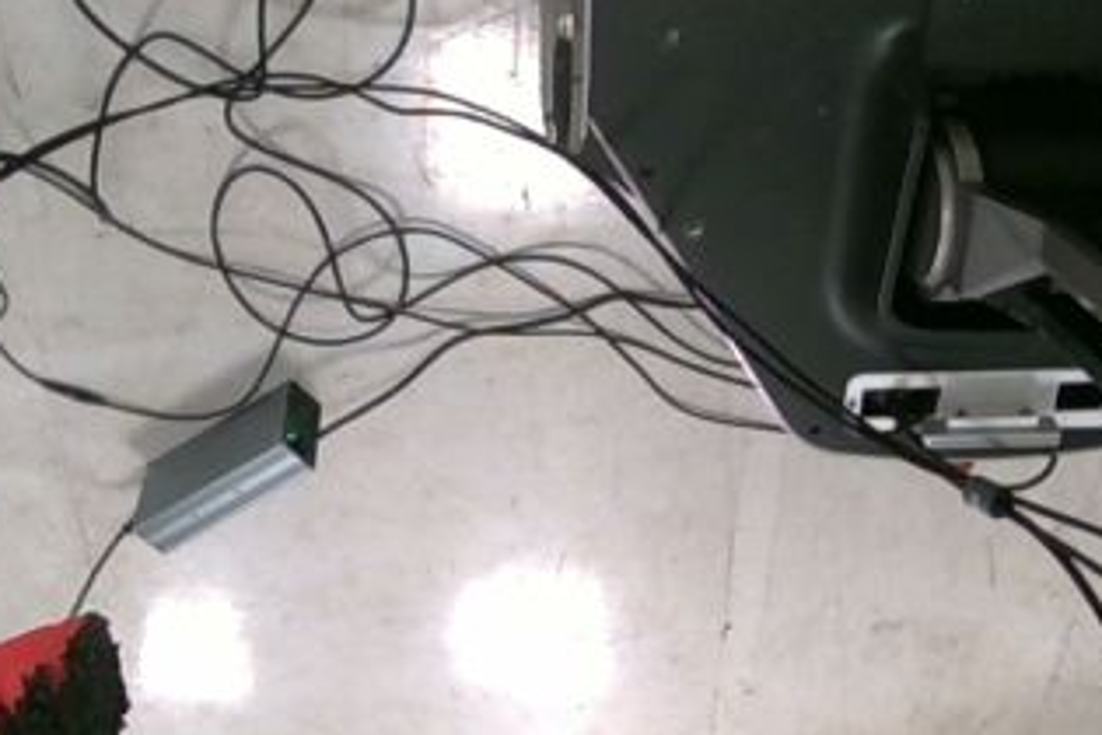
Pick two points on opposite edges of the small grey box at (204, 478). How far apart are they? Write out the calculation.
Real size ~ 22.2 cm
Edges: (135, 519), (319, 412)
Apparent size = sqrt((319 - 135)**2 + (519 - 412)**2) = 213 px
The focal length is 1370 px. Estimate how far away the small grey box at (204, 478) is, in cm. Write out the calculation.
Depth = focal length * real size / apparent size = 1370 * 22.2 / 213 = 142.8 cm
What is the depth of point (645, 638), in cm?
174.4
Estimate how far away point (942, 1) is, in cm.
87.3
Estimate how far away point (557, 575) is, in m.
1.659
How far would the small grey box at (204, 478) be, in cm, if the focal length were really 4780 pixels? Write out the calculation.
Depth = focal length * real size / apparent size = 4780 * 22.2 / 213 = 498.2 cm
